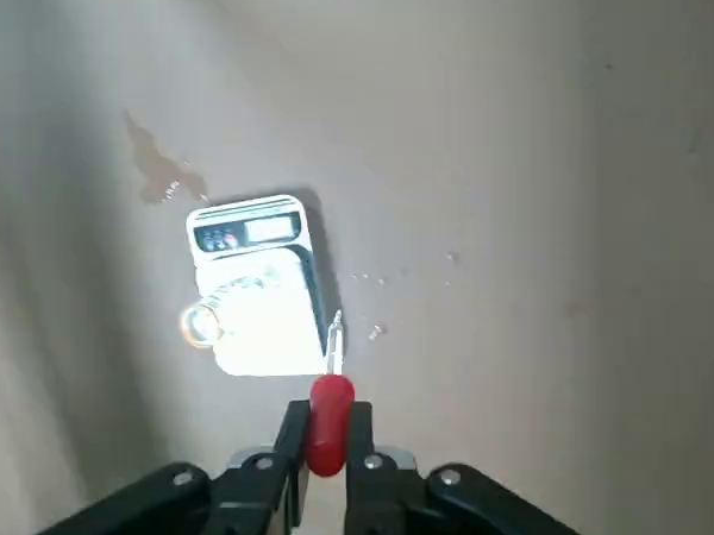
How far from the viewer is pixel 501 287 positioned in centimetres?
47.3

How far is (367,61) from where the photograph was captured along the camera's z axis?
1.499 feet

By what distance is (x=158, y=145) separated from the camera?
21.45 inches

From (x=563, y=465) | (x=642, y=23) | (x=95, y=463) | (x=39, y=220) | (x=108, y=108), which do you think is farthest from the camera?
(x=95, y=463)

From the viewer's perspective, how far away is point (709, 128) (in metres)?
0.393

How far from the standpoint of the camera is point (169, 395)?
2.056 feet

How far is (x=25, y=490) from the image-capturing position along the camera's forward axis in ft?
2.484

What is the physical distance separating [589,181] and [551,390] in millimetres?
218

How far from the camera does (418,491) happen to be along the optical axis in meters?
0.105

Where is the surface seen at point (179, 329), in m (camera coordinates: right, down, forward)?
(-0.231, 0.081, 0.598)

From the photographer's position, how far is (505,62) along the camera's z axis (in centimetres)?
42.4

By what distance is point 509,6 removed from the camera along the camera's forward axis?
1.352 feet

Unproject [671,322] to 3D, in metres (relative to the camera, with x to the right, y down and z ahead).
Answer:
(0.301, 0.053, 0.437)

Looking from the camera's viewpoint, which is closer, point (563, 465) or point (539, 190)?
point (539, 190)

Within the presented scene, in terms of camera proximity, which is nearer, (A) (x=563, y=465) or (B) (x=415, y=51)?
(B) (x=415, y=51)

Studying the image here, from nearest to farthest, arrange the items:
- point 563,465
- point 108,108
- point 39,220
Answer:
point 563,465
point 108,108
point 39,220

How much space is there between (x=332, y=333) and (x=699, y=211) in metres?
0.369

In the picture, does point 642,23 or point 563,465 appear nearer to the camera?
point 642,23

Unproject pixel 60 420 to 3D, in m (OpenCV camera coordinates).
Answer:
(-0.451, 0.232, 0.697)

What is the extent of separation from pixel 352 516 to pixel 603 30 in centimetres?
45.8

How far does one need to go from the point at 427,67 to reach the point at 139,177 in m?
0.366

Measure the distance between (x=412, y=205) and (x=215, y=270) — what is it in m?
0.232

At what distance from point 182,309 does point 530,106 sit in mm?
465
